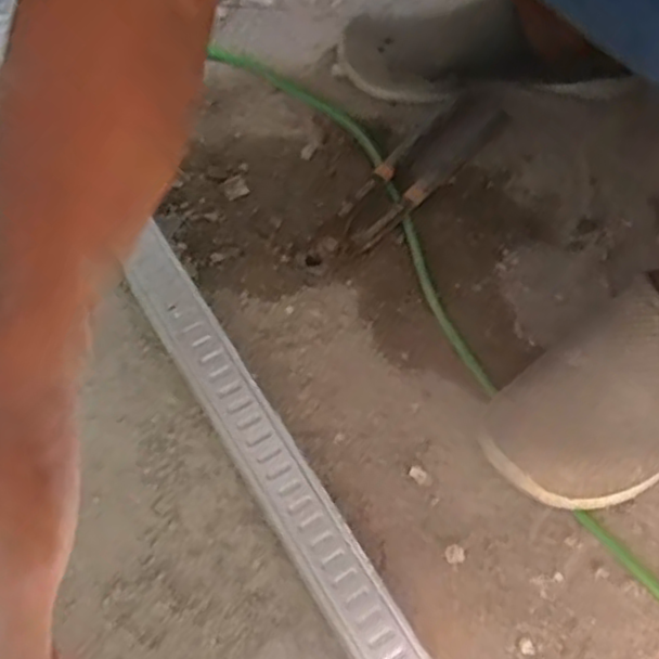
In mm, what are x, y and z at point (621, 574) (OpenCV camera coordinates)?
(179, 150, 469)

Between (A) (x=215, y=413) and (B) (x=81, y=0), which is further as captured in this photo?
(A) (x=215, y=413)

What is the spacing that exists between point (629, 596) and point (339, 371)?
22.8 cm

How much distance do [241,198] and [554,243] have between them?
24.6 cm

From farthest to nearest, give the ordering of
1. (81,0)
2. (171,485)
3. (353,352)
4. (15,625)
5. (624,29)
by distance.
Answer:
(353,352) > (171,485) > (624,29) > (81,0) > (15,625)

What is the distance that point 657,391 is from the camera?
0.468 metres

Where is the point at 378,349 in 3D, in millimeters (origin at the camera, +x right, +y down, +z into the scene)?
(35, 14, 537)

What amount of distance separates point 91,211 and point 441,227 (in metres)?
0.327

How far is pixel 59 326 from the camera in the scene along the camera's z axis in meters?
0.309

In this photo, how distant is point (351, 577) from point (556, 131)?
40.5cm

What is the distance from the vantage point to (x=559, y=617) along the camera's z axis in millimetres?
456

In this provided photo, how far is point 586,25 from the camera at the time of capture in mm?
448

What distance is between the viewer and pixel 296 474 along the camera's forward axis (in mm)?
454

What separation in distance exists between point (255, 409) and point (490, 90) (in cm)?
33.8

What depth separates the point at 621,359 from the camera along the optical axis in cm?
47.3

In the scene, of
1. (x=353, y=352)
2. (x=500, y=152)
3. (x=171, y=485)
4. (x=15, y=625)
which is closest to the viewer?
(x=15, y=625)

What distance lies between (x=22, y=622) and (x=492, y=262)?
0.413 meters

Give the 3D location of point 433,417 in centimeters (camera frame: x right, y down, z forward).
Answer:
(7.0, 5.9, 51.2)

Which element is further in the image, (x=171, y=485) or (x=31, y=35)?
(x=171, y=485)

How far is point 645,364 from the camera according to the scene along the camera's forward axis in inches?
18.52

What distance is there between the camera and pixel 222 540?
0.472 meters

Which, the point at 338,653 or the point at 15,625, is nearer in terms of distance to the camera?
the point at 15,625

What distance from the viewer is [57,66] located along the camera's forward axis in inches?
11.99
